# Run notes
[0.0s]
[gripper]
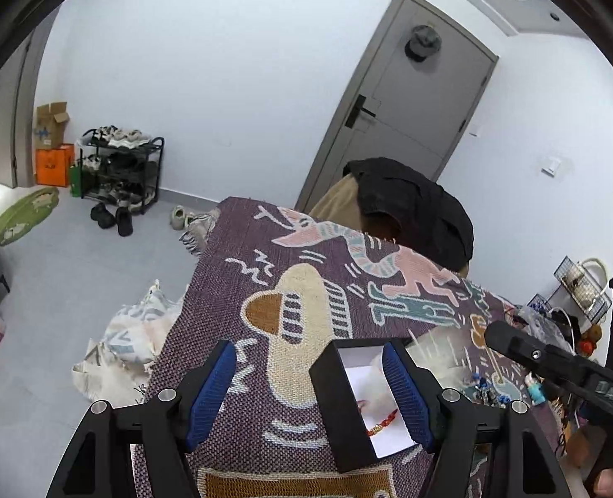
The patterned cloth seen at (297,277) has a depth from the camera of 36 centimeters.
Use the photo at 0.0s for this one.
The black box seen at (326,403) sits 20 centimeters from the camera.
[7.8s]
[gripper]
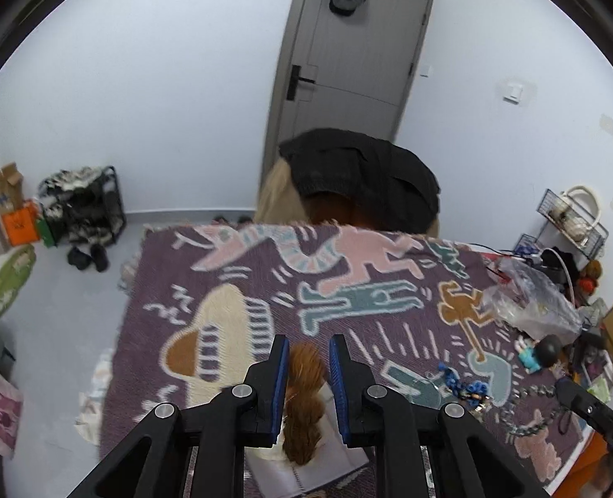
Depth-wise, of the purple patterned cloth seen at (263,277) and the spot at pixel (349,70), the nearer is the purple patterned cloth seen at (263,277).
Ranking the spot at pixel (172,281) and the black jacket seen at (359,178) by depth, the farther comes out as the black jacket seen at (359,178).
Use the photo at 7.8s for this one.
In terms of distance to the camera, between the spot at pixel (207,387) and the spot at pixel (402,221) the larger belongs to the spot at pixel (402,221).
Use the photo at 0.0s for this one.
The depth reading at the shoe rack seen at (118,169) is 129 centimeters.
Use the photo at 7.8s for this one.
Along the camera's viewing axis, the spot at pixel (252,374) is 8 centimeters out.
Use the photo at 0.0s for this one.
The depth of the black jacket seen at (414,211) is 70 centimeters.
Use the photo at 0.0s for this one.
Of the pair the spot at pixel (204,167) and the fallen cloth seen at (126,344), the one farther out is the spot at pixel (204,167).
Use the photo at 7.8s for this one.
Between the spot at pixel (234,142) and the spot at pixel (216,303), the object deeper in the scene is the spot at pixel (234,142).
